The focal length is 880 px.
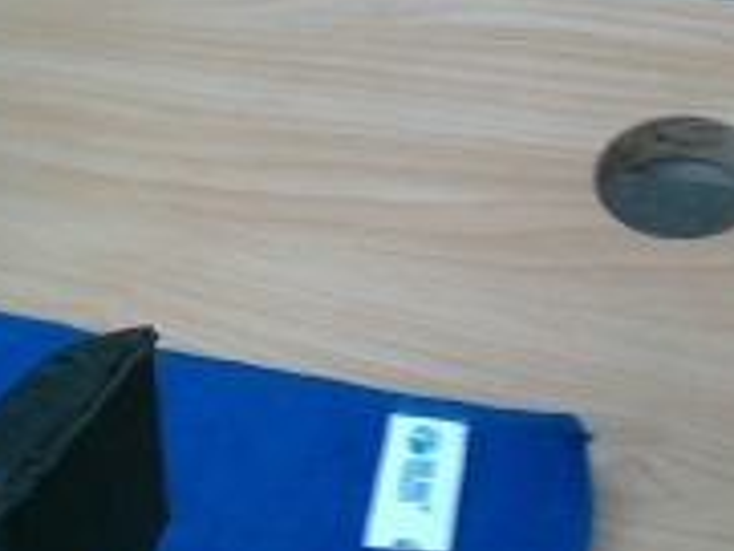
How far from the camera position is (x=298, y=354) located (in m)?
0.247

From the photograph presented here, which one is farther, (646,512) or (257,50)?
(257,50)

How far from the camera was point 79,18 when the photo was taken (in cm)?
38.6

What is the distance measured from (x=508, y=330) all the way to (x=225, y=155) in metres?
0.125

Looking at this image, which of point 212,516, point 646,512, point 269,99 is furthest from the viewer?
point 269,99

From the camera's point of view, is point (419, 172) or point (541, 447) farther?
point (419, 172)

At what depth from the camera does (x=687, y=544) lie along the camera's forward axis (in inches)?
7.46

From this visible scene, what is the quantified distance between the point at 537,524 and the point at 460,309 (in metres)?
0.068

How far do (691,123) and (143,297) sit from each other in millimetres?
176

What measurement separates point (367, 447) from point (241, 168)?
120 mm

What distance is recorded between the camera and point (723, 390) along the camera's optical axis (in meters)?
0.210

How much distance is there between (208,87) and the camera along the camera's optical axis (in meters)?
0.334

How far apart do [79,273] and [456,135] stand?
0.129 metres

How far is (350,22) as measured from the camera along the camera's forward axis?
1.113 ft

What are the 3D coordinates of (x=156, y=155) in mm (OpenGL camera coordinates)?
(-73, 42, -315)

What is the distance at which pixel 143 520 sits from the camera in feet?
0.295

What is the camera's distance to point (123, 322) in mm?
270

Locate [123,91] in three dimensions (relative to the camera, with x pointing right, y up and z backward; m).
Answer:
(-0.092, 0.070, -0.345)

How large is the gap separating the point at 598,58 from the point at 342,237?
0.352 ft

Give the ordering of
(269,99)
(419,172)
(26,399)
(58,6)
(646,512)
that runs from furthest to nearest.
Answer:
(58,6) > (269,99) > (419,172) > (646,512) > (26,399)

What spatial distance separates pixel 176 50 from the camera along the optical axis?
1.161ft

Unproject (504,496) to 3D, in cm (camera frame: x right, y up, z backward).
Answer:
(3.3, -5.2, -20.4)
